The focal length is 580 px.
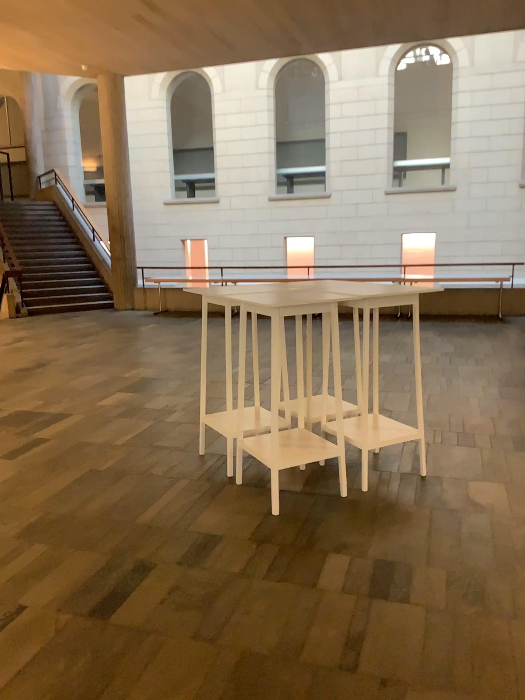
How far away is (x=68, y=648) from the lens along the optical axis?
2.16 metres

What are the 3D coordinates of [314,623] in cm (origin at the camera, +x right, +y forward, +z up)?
(21, 228, -110)

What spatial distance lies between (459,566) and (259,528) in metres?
1.01

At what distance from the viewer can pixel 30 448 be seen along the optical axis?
4.22m

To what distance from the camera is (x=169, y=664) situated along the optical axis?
2078mm

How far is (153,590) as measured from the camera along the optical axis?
2.51 m

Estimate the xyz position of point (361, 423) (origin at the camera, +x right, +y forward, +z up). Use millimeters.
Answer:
(625, 3646, -512)

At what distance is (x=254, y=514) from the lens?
323cm

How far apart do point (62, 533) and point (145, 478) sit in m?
0.74

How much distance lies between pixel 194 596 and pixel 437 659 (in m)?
1.00

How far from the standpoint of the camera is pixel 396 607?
2369 millimetres

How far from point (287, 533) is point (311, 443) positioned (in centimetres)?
62

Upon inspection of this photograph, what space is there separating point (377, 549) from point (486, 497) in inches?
34.5

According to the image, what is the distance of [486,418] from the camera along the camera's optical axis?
4.57m

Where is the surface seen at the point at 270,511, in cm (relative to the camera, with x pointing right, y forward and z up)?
(5, 318, -92)

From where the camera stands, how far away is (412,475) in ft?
11.9

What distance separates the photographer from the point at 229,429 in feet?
11.9
